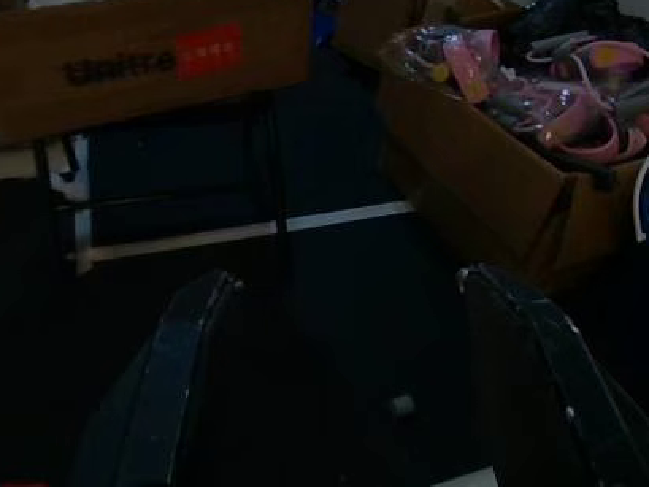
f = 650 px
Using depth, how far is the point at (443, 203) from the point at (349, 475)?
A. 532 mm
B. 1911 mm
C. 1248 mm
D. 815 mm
A
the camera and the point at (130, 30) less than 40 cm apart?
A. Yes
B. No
B
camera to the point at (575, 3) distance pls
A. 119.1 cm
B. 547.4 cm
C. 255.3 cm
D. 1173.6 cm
A
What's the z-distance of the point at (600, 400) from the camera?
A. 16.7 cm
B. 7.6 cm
B
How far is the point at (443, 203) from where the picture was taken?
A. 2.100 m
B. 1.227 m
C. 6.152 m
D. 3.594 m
B
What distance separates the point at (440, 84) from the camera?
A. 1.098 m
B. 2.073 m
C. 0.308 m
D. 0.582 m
A
